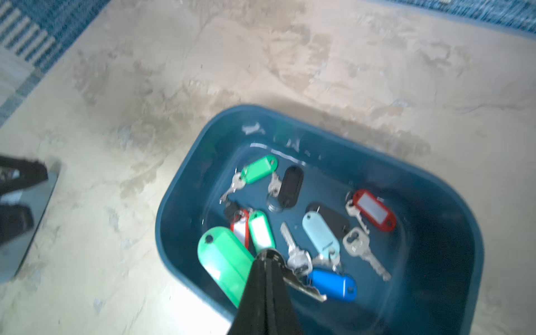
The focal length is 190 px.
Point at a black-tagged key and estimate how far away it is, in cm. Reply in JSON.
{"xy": [293, 179], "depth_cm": 22.9}
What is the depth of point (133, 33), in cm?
36.8
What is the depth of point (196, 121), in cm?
28.4
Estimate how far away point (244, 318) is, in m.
0.061
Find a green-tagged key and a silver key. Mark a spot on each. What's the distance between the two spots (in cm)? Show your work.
Green-tagged key: at (259, 226), depth ≈ 21.7 cm
Silver key: at (356, 241), depth ≈ 20.1 cm
Offset in the image plane ≈ 10.4 cm
Depth offset = 21.7 − 20.1 = 1.6 cm
Straight-line distance = √(offset in the image plane² + depth offset²) = √(10.4² + 1.6²) = 10.5 cm
